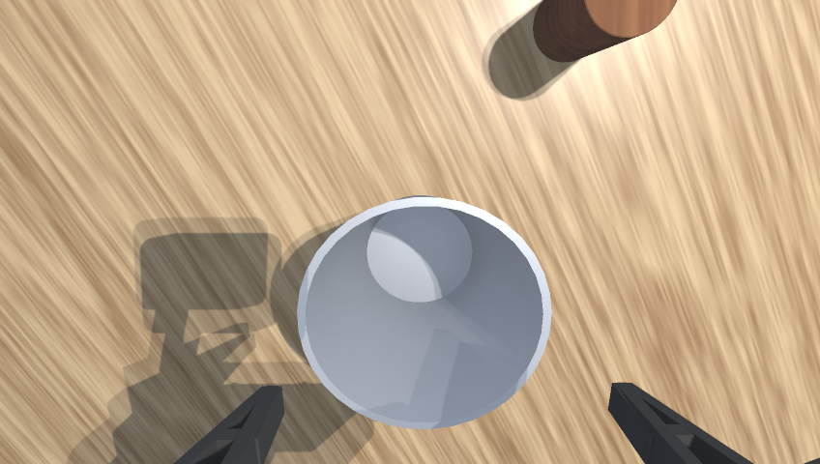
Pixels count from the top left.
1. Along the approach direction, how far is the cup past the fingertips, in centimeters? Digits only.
11.0
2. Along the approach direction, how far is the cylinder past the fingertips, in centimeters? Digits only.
6.7
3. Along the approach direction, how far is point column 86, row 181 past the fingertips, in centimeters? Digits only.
12.7
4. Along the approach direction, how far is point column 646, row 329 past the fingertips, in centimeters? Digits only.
12.2
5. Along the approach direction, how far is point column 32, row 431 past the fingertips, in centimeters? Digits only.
12.4
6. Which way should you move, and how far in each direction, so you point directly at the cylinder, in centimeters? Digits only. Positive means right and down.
[5.5, -10.2]
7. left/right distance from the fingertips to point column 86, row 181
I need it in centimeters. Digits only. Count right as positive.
-18.1
